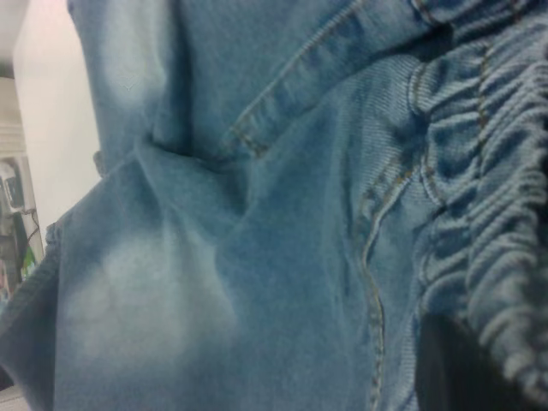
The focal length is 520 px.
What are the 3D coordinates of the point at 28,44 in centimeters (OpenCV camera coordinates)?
(-36.8, -25.4, 80.3)

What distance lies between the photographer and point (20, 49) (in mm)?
855

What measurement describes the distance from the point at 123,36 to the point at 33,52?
473 mm

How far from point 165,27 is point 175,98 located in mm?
43

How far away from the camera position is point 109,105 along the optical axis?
420 millimetres

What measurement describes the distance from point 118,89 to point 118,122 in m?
0.03

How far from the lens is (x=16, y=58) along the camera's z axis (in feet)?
2.92

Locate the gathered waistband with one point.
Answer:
(497,214)

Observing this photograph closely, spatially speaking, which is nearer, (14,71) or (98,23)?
(98,23)

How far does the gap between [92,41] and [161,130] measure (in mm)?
148

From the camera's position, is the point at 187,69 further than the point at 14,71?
No

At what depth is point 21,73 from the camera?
0.87 metres

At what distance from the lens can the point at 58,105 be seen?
687 millimetres

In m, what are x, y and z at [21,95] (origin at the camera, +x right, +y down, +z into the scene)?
(-0.418, -0.194, 0.886)

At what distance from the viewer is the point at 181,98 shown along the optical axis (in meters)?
0.33

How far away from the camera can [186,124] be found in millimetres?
327

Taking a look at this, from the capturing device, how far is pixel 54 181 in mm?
754
